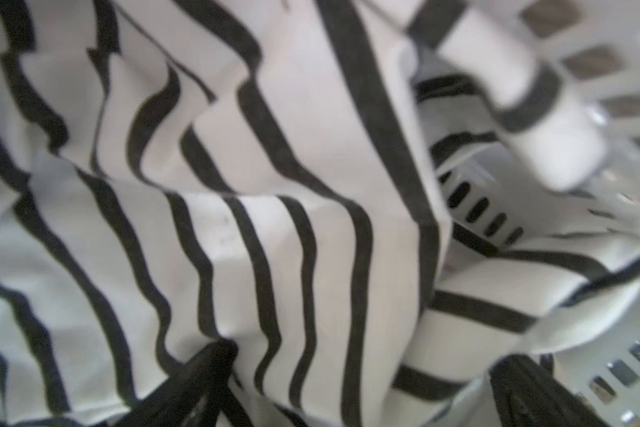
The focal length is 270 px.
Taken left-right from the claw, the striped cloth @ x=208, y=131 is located 2.8 centimeters to the left.
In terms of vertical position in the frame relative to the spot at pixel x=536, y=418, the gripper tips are further up.
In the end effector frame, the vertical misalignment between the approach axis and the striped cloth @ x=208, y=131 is 7.6 centimeters up.
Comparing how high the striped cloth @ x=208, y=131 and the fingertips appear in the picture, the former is higher.
